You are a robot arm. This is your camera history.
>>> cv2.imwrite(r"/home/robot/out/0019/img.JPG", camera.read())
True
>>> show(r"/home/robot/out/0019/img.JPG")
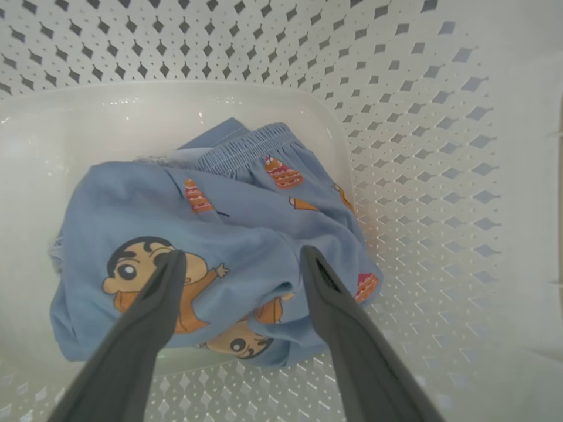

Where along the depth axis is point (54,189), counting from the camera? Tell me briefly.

Its depth is about 14.3 centimeters.

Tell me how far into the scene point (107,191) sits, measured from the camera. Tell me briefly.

It's about 11.9 centimeters away.

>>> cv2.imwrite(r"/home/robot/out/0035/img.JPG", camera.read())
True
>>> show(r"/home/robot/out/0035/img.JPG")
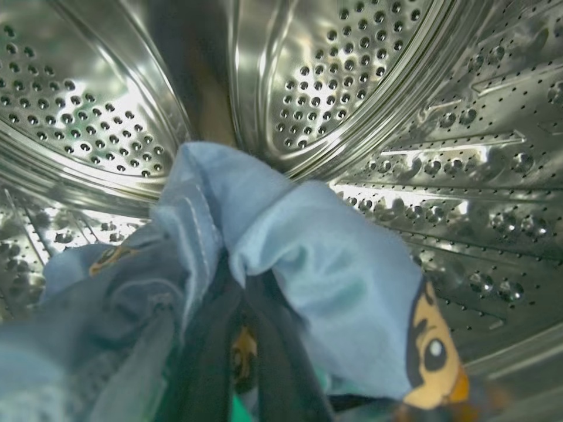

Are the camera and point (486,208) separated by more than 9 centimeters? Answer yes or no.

yes

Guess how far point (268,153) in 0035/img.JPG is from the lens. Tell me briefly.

31.6 centimeters from the camera.

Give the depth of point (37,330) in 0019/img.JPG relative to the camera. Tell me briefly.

Estimated at 14.3 centimeters.

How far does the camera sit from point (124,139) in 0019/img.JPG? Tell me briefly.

Roughly 15.3 centimeters from the viewpoint.

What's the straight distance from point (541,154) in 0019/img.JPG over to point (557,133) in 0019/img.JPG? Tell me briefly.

Estimated: 0.8 centimeters.

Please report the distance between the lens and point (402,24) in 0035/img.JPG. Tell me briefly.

It's roughly 26.6 centimeters from the lens.

